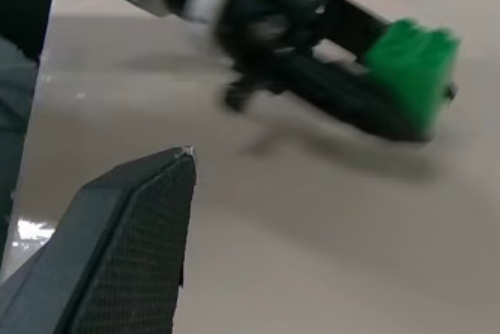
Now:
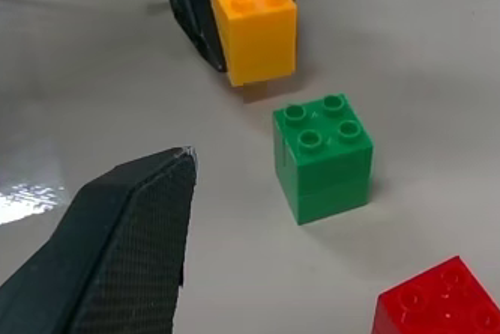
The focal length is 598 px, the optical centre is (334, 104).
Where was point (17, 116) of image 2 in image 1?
[48, 188]
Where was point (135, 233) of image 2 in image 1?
on the gripper
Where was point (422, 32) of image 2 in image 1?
[488, 161]
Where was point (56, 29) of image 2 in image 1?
[109, 98]
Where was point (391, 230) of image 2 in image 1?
out of view
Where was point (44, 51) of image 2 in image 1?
[91, 121]
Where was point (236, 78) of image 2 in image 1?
moved
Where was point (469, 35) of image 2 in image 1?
out of view
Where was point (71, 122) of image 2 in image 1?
hidden
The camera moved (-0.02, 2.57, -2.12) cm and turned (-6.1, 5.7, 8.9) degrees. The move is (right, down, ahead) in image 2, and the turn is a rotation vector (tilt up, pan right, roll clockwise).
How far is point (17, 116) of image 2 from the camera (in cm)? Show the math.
Match in image 1: (48, 188)
Lens distortion: small
With the camera's turn undone = (48, 188) rotated by (6.1, -5.7, -8.9) degrees = (-12, 176)
Disparity in y = 176 - 116 = 60 px
Pixels from centre = 176 - 104 = 72 px
Depth = (focal length × move down - pixels from centre × move ahead) / disparity = (598 × 2.57 - 72 × (-2.12)) / 60 = (1536.86 - (-152.64)) / 60 = 1689.5 / 60 = 28.2 cm
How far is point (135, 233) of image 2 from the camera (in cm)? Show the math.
Match in image 1: it moves with the camera, so can't triangulate
Depth ≈ 7.4 cm
